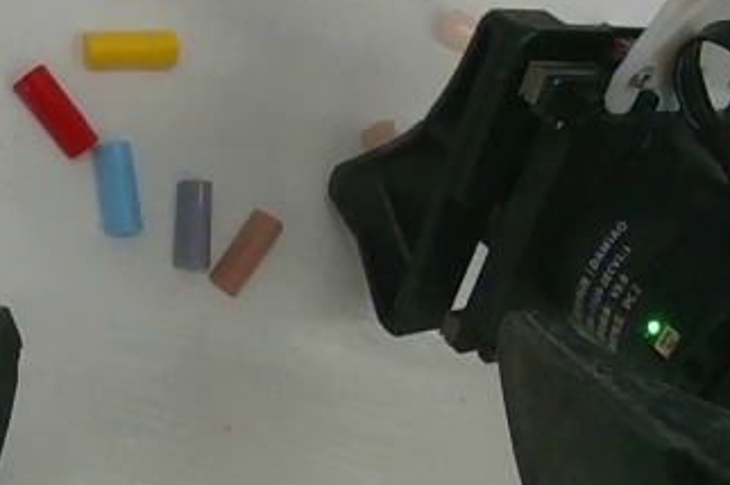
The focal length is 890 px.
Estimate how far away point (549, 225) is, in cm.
22.7
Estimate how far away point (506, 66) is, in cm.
21.5
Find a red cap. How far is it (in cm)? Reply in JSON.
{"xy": [41, 94], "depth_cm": 28.3}
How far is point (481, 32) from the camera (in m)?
0.22
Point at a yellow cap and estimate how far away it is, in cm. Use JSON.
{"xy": [107, 48], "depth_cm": 29.0}
